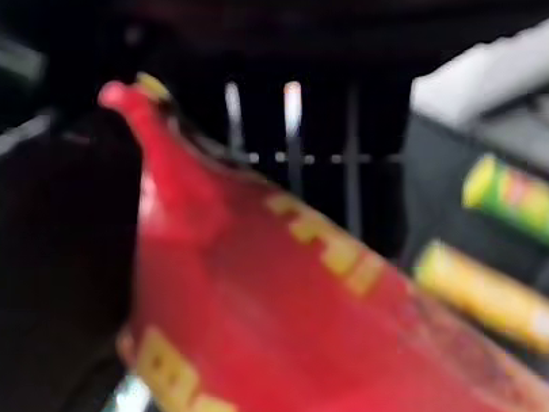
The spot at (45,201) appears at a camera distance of 6.3 cm.
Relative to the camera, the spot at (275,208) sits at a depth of 8.6 cm.
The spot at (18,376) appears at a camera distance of 7.1 cm.
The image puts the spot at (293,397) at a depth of 7.1 cm.
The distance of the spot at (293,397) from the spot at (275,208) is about 3.5 cm.
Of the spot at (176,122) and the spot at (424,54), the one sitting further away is the spot at (176,122).
